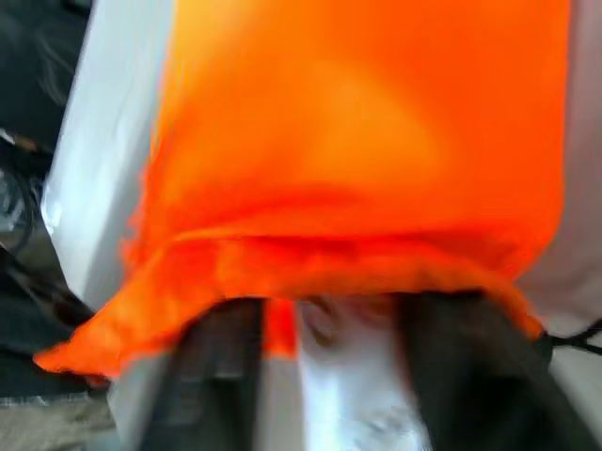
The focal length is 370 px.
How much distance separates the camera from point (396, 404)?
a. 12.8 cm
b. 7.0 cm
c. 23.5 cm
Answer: b
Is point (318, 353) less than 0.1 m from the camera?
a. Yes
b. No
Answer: a
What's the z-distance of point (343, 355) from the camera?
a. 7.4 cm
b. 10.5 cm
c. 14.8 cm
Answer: a
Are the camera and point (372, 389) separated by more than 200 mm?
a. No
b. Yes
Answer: a
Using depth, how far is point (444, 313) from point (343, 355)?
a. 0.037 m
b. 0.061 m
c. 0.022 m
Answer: c
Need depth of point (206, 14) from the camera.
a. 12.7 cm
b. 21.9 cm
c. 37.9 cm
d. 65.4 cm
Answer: a
